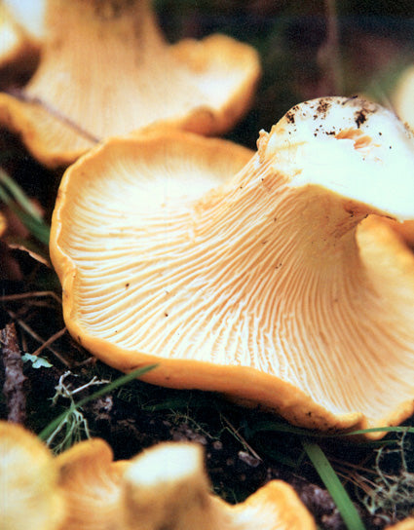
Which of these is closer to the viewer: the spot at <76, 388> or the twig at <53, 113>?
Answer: The spot at <76, 388> is nearer the lens.
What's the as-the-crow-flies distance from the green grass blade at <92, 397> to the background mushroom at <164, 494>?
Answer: I'd say 1.3 inches.
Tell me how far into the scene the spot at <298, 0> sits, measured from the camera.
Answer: 10.8 inches.
